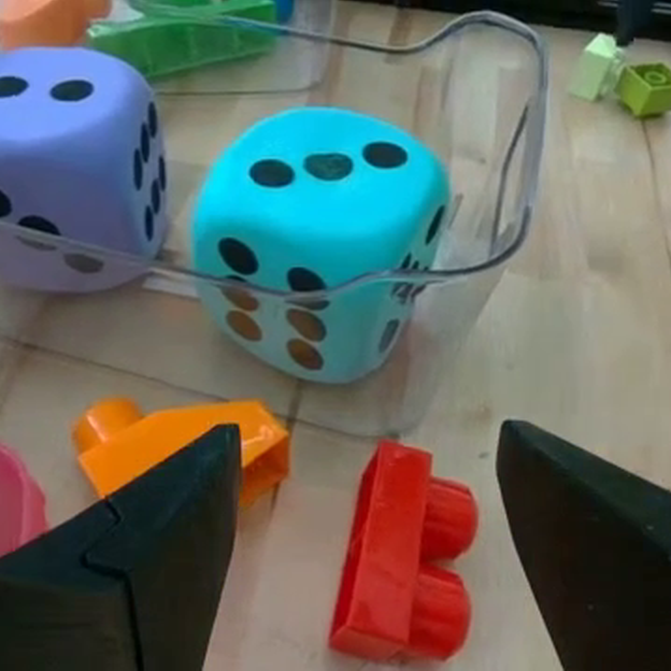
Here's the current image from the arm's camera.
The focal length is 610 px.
<question>Someone behind the camera is looking at the teal die located at (320, 212). Which way should they turn their head to see the purple die located at (45, 141), right or left?</question>
<answer>Left.</answer>
<question>In this photo, which edge of the purple die located at (45, 141) faces toward the teal die located at (320, 212): left or right?</question>
<answer>Right.</answer>
